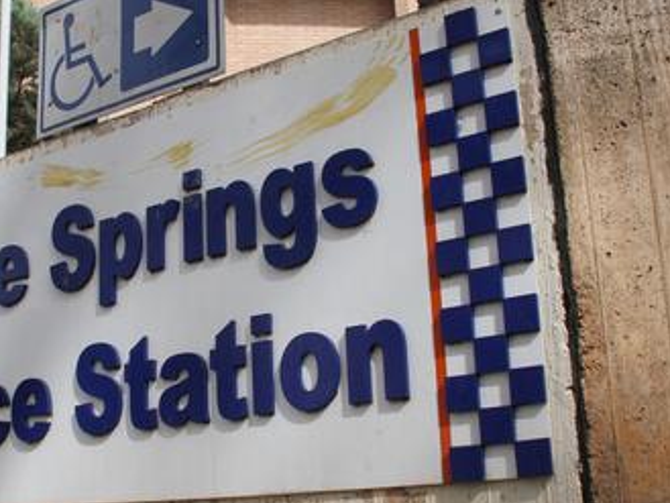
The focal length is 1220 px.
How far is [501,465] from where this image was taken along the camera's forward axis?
221 inches

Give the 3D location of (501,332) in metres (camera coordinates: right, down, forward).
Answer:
(0.77, 0.37, 5.71)

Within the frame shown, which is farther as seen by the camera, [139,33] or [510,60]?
[139,33]

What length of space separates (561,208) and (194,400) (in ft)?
7.71

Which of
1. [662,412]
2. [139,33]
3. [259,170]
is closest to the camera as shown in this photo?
[662,412]

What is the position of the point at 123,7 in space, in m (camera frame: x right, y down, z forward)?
(-1.53, -1.77, 8.69)

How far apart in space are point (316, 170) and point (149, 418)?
175 cm

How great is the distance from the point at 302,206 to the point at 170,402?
4.51 feet

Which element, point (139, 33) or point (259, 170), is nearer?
point (259, 170)

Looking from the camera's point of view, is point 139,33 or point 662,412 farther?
point 139,33

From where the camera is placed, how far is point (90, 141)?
769 cm

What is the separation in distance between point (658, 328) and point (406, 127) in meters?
1.61

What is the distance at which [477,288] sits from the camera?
229 inches

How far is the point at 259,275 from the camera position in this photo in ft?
21.9

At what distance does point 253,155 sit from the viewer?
6.86 m

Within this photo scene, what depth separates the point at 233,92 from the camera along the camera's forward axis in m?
7.08

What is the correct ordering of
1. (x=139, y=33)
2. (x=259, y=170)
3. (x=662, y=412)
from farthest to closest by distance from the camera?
(x=139, y=33)
(x=259, y=170)
(x=662, y=412)

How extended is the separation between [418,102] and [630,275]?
1.39 m

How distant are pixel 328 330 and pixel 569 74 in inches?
69.2

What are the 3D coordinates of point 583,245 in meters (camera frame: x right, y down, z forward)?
(1.12, -0.03, 5.64)

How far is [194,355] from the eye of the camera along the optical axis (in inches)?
269

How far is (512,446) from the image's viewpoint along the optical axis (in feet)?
18.3

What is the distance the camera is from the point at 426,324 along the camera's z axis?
19.6 ft
